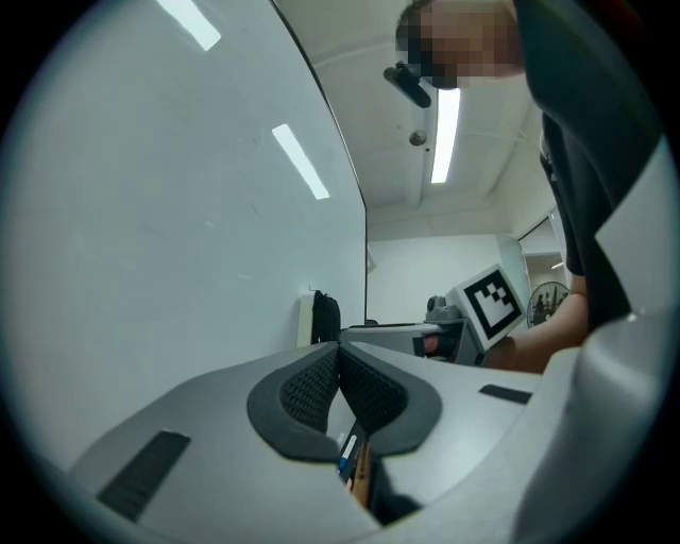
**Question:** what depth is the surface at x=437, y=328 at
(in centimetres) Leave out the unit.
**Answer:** 14

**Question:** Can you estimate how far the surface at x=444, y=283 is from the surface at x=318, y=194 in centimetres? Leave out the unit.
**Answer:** 300

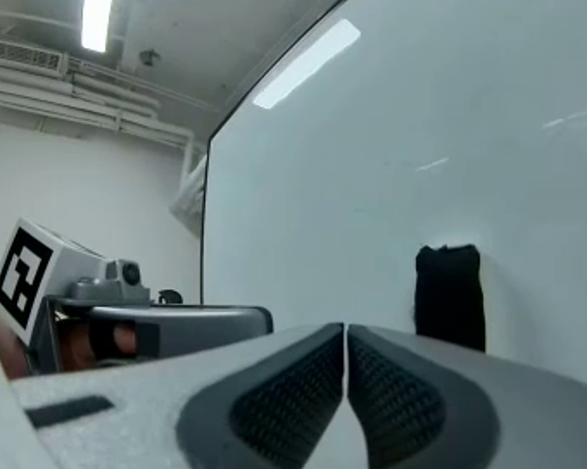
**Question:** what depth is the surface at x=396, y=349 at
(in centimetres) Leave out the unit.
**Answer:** 8

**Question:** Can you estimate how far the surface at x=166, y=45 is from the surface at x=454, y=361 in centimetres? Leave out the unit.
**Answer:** 302

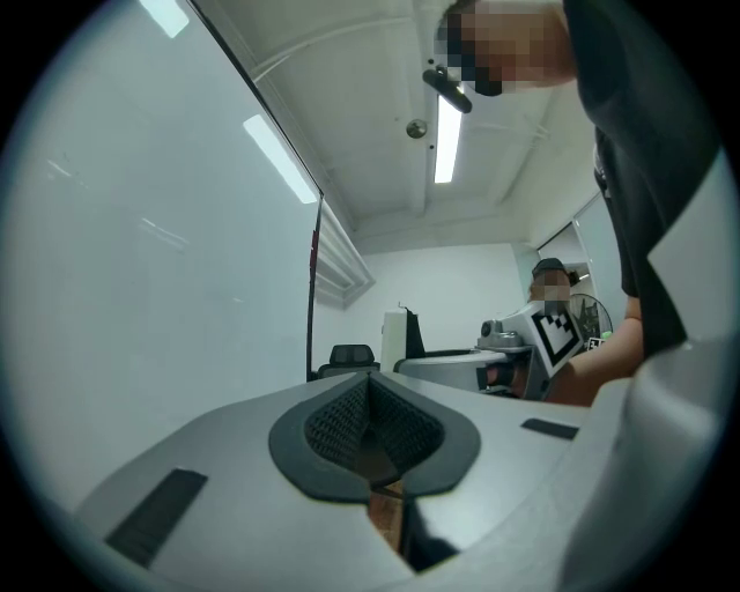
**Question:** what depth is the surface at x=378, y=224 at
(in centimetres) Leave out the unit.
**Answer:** 342

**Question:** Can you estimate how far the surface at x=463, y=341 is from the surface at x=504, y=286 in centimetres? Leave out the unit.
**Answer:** 114

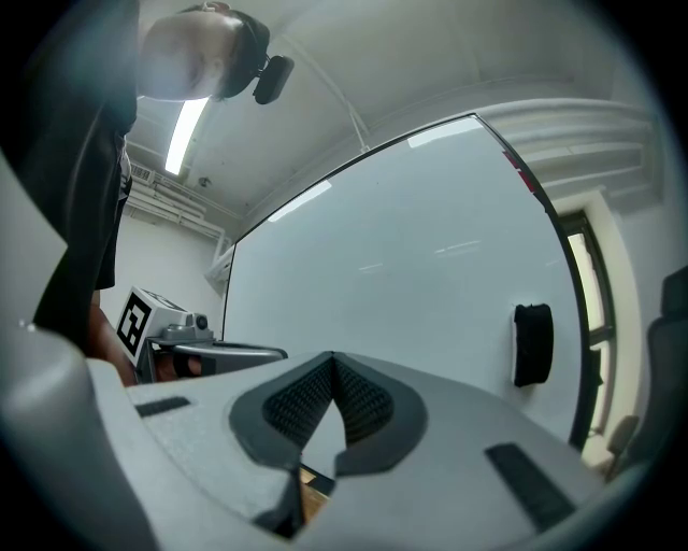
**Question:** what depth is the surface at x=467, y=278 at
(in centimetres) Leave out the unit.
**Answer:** 26

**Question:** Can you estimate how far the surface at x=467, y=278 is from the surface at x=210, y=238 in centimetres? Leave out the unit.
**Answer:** 354

